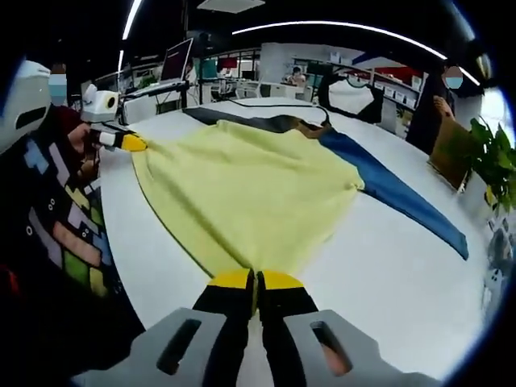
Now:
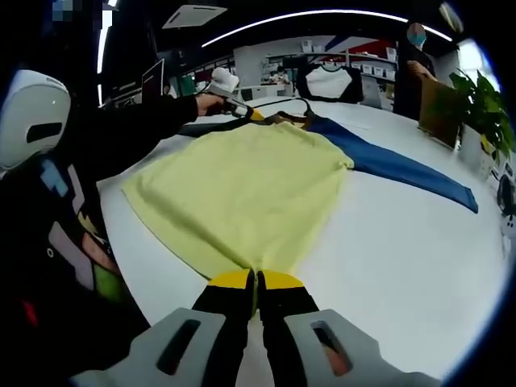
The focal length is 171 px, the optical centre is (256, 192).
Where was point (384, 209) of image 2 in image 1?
[384, 236]
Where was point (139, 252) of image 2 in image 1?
[139, 234]
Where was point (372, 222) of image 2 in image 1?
[372, 247]
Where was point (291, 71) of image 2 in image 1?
[314, 77]
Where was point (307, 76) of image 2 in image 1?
[330, 86]
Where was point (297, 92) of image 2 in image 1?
[318, 99]
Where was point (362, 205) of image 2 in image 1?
[365, 229]
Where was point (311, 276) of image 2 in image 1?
hidden
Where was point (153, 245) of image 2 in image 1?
[155, 229]
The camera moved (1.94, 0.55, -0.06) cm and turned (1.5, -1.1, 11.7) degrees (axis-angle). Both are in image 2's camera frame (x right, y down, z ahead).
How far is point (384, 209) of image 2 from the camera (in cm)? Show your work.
Match in image 1: (384, 236)
Lens distortion: too large to triangulate
Depth ≈ 15.6 cm
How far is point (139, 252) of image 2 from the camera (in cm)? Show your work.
Match in image 1: (139, 234)
Lens distortion: too large to triangulate
Depth ≈ 14.5 cm
